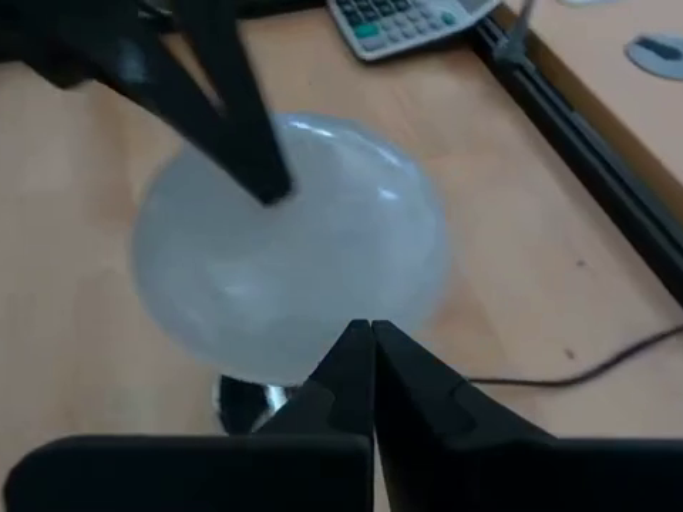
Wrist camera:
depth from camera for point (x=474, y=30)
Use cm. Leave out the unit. 45.2
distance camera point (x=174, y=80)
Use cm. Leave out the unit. 11.8
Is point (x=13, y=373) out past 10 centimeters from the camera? Yes
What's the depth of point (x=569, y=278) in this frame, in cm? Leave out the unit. 31.9
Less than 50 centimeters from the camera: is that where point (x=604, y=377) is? Yes
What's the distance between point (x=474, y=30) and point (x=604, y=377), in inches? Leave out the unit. 13.3
